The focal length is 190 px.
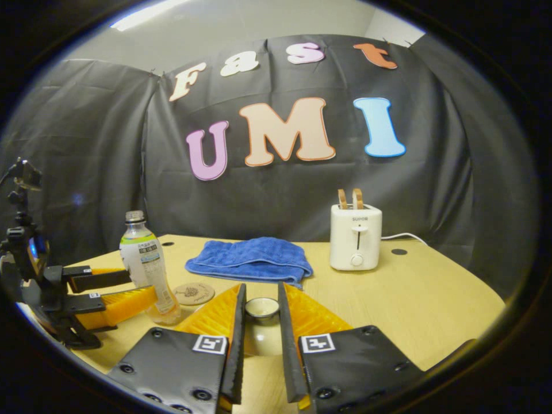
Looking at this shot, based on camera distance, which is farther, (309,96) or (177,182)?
(177,182)

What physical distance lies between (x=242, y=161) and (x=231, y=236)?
0.410 meters

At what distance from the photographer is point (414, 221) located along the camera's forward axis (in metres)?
0.559

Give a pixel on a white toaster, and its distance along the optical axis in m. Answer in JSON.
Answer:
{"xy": [356, 237], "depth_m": 0.396}

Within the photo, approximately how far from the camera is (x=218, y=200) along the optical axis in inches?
34.73

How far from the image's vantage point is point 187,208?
94.5 centimetres

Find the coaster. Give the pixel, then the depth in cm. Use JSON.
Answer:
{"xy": [194, 293], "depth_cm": 31.5}

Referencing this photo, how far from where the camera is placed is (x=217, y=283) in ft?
1.269

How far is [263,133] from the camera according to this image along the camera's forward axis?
0.766m

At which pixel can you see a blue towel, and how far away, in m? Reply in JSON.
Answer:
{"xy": [251, 259], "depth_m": 0.443}

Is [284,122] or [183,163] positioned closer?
[284,122]

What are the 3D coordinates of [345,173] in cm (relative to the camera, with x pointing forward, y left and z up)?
(68.3, -27.5, 14.9)

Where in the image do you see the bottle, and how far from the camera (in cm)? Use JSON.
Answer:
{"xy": [146, 261], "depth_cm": 18.7}

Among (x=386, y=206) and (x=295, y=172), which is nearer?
(x=386, y=206)

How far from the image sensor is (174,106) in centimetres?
95.2

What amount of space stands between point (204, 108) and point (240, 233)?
2.706 ft

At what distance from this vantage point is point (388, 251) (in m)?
0.510

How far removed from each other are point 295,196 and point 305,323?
27.39 inches

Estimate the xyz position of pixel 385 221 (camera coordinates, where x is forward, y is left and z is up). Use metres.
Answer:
(0.611, -0.417, -0.057)

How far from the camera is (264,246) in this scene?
0.506m

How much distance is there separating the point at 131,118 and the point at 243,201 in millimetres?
1106
